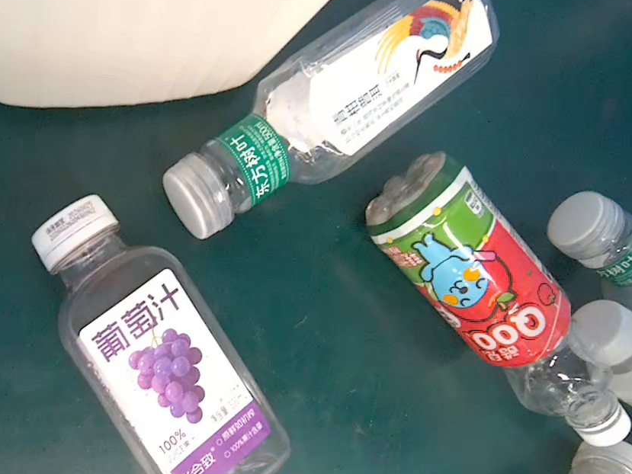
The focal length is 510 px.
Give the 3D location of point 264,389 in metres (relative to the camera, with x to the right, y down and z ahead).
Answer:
(-0.031, 0.082, 0.291)

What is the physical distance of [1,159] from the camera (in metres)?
0.237

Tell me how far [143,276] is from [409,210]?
15.0 centimetres

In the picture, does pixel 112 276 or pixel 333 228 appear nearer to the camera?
pixel 112 276

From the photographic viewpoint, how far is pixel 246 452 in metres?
0.240

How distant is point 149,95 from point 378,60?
11.9 centimetres

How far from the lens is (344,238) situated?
0.332m

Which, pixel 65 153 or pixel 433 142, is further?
pixel 433 142

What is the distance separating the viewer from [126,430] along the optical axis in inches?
8.62

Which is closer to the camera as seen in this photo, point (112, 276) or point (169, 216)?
point (112, 276)

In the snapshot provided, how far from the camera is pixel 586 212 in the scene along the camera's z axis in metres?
0.387

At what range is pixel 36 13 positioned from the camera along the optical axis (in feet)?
0.542

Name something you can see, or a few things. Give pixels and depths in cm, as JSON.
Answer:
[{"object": "purple grape label", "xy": [168, 366], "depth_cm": 22.9}]

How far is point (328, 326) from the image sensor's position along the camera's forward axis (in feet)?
1.043

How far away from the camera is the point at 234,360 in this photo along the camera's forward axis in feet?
0.806

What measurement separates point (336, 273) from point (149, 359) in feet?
0.450

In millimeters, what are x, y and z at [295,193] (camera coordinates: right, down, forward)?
(-15, -24, 319)

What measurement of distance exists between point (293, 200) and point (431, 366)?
0.447ft
